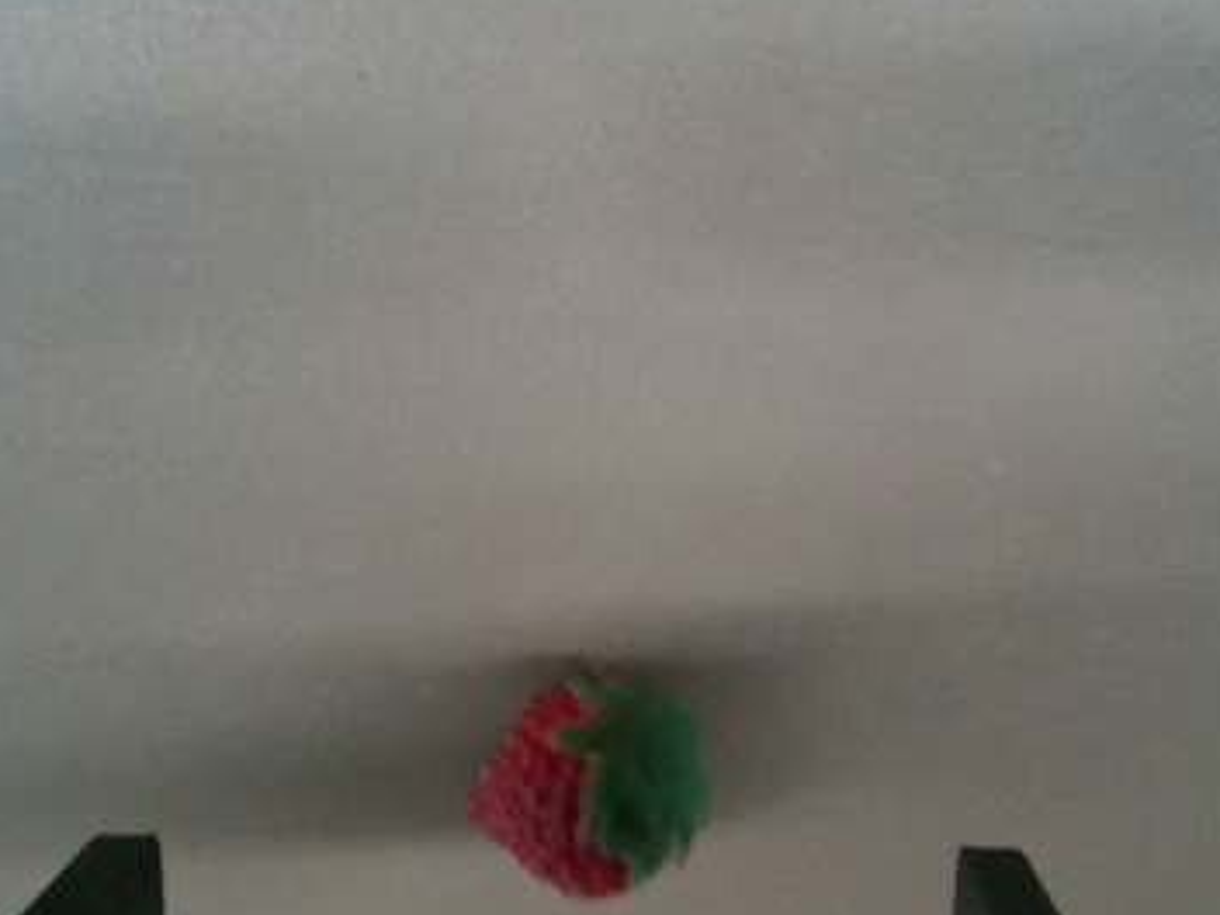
Q1. How far should the jaws open to grab the strawberry? Use centimeters. No need to be exact.
A1. 3 cm

Q2. Compute the depth of the strawberry in camera coordinates. Use centimeters. No need to be exact.
A2. 19 cm

